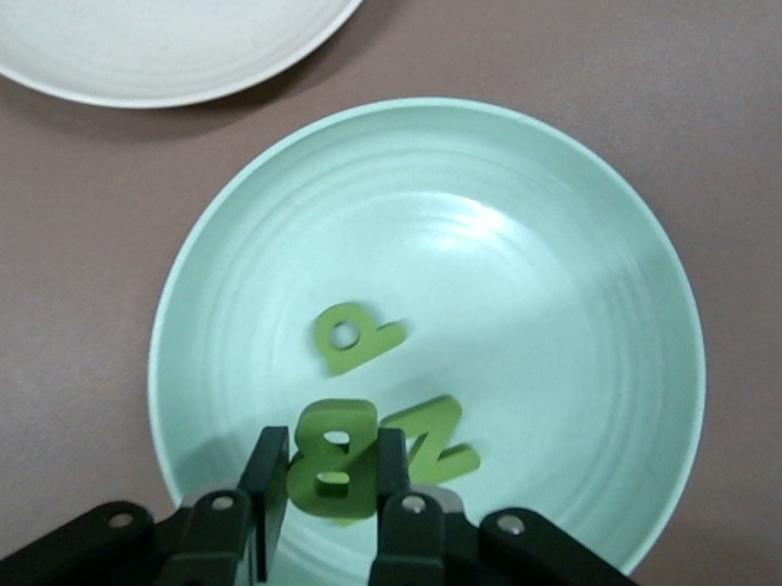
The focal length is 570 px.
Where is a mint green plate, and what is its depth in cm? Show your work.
Position in the image: (455, 217)
Endpoints: (169, 275), (702, 360)
Size in pixels = sqrt((702 - 169)^2 + (360 - 275)^2) = 540 px
True size ≈ 19.1 cm
Distance from the camera = focal length * true size / size in pixels = 570 * 19.1 / 540 = 20.2 cm
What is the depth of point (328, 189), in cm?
21.5
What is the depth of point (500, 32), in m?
0.233
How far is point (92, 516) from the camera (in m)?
0.110
